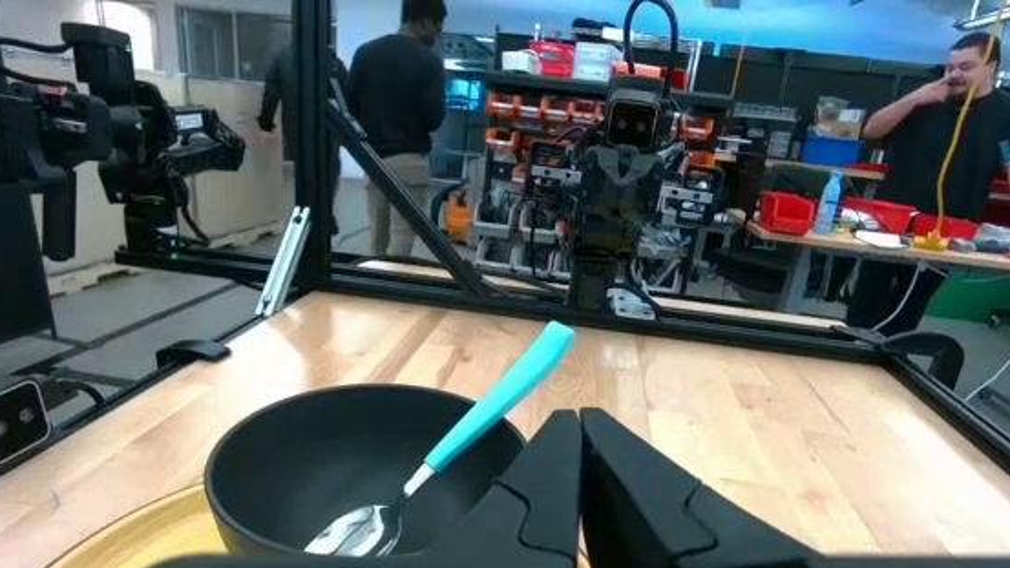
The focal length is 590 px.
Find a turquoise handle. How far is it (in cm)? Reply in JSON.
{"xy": [548, 347], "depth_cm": 33.2}
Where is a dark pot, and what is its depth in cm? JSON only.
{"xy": [322, 455], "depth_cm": 32.7}
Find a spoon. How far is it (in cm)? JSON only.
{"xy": [362, 536], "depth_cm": 29.2}
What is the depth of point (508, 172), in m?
2.559
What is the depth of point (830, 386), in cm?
63.6
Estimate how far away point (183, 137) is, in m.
0.731
